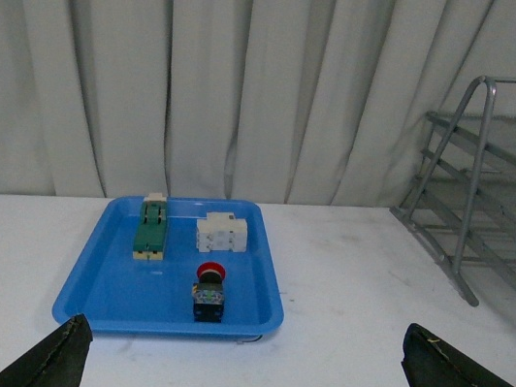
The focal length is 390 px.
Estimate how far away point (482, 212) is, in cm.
51.5
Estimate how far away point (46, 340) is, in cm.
8.6
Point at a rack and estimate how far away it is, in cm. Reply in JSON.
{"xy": [465, 186], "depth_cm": 53.3}
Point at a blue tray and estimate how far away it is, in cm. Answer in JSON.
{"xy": [131, 296], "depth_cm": 50.6}
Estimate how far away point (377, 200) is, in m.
0.737
